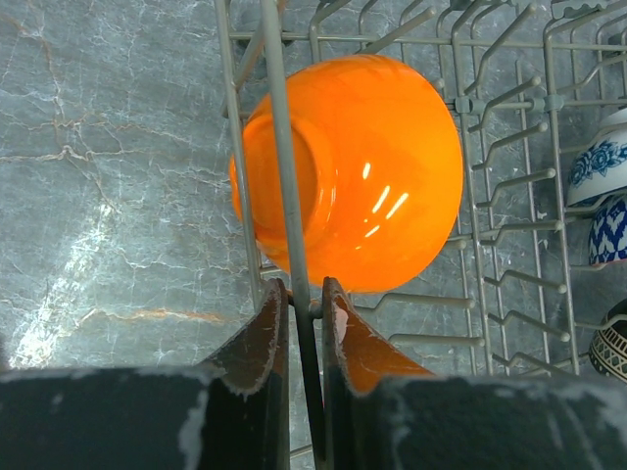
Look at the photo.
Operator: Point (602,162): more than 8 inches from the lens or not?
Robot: yes
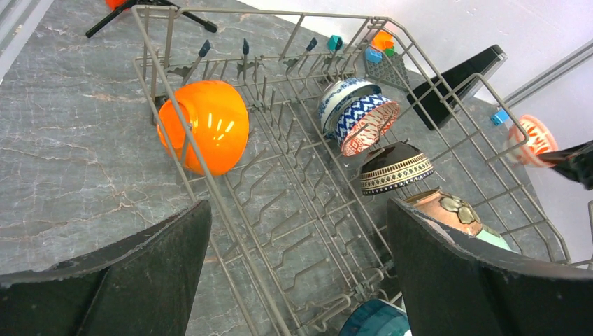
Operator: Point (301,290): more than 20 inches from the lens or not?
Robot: no
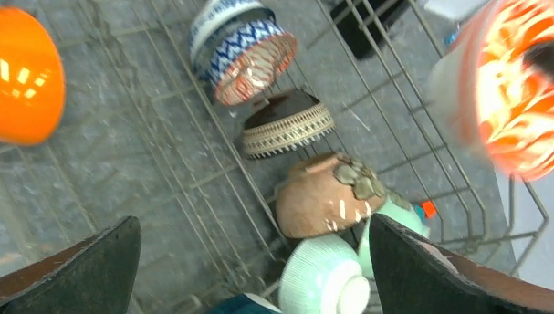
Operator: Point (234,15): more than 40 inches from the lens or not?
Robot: no
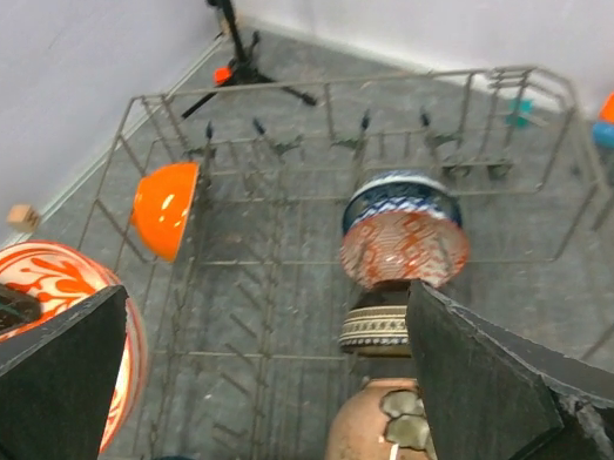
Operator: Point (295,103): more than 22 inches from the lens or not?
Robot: yes
